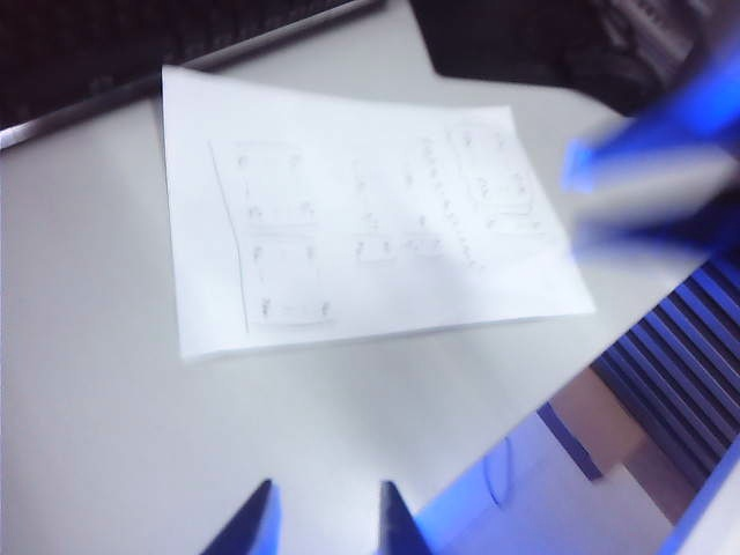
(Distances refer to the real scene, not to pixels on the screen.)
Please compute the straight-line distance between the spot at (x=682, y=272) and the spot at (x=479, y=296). Approximately 198 millimeters.
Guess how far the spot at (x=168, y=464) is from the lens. Approximately 265 millimeters.
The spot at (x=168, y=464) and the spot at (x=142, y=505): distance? Approximately 21 millimeters.
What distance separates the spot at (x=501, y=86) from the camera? Approximately 499 millimeters.
